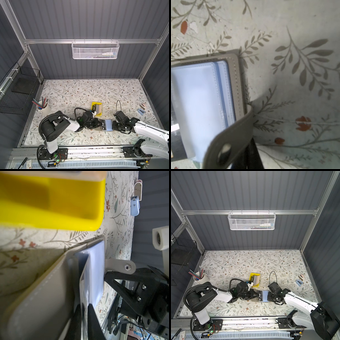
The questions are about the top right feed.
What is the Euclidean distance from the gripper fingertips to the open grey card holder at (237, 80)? Close to 5.2 centimetres.
